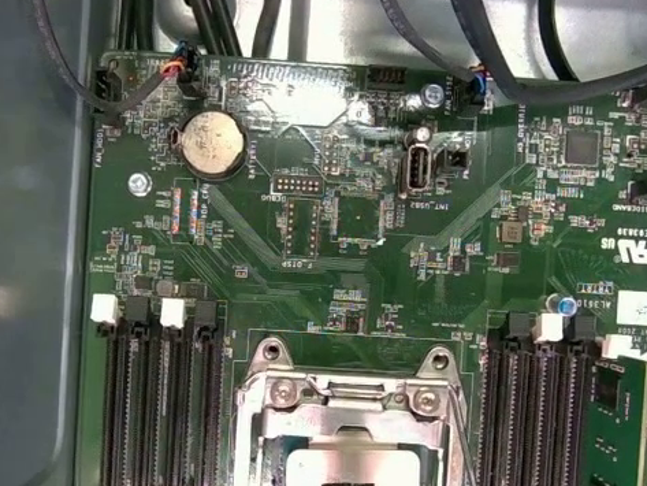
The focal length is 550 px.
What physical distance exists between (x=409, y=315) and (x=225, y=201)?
7.1 centimetres

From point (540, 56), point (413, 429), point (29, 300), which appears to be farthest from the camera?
point (540, 56)

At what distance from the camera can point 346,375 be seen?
0.565 feet

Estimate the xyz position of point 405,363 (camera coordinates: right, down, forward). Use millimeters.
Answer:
(27, 40, 178)

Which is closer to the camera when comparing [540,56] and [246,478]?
[246,478]

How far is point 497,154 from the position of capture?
0.604 ft

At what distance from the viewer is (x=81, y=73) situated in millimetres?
171

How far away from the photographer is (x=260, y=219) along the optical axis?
0.180 meters

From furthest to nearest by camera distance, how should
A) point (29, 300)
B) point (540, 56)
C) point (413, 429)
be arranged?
point (540, 56), point (413, 429), point (29, 300)

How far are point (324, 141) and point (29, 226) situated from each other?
9.2cm

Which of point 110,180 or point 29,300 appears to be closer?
point 29,300

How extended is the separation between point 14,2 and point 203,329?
3.84 inches

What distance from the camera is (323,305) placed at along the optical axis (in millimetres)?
179

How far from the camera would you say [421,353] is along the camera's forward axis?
0.586 feet

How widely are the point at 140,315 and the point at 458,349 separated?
0.336ft

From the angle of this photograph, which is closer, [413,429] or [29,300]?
[29,300]

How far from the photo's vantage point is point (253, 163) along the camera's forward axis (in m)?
0.181

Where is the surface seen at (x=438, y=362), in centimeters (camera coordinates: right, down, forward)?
(3.8, 4.0, 17.9)

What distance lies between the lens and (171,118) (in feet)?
0.593

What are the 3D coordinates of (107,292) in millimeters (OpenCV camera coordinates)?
(-71, 16, 176)

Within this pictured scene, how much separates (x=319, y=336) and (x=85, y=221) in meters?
0.085

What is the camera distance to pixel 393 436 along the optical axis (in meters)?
0.170

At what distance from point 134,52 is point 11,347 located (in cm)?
10.1
